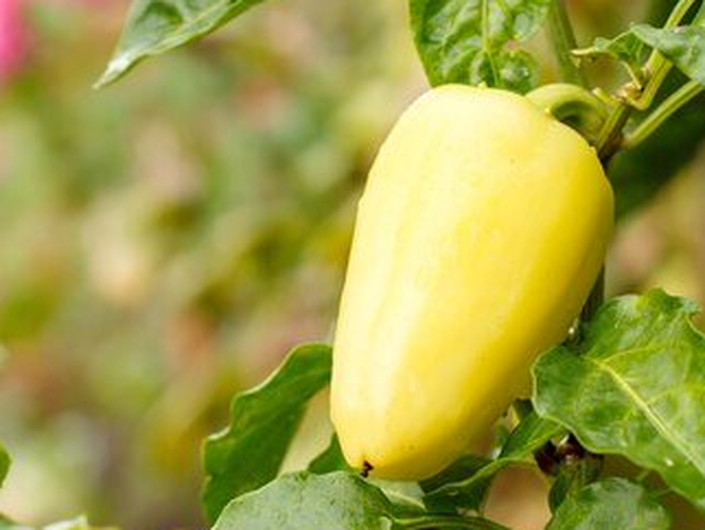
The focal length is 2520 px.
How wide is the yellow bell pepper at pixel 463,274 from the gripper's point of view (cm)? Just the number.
5.7

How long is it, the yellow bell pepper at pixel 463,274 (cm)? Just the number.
9.8

